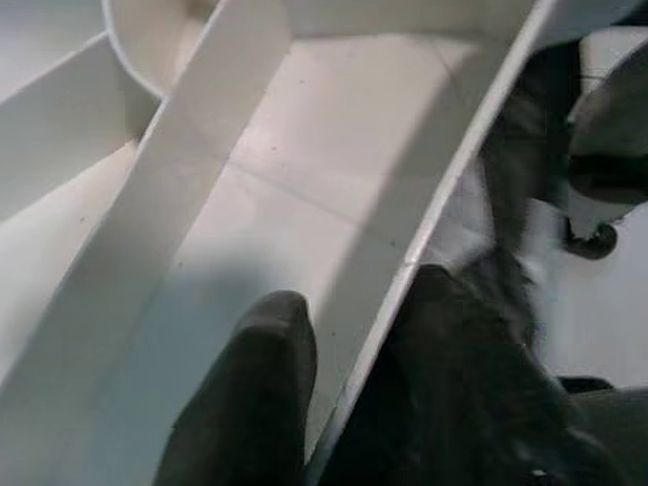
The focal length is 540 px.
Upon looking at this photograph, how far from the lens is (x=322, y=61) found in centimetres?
14.8

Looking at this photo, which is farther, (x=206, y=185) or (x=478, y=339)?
(x=206, y=185)

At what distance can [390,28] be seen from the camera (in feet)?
0.460

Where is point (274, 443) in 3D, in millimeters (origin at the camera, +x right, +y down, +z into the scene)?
(-6, 23, 62)

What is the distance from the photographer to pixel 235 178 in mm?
145

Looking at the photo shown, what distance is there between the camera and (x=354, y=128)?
5.51 inches

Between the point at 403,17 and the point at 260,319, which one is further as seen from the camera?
the point at 403,17

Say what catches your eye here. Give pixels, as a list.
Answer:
- rim wall (399, 252)

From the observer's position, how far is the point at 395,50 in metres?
0.141

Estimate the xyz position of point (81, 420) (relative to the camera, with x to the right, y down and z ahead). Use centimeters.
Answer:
(-6.1, 4.5, 13.1)

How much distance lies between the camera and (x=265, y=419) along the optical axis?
64 millimetres

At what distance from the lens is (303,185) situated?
13.9 centimetres

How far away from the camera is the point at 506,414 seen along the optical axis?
61mm

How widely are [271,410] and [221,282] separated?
0.076 metres

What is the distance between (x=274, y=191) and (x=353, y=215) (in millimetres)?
23

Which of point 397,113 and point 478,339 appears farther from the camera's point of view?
point 397,113

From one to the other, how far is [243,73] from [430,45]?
4.9cm
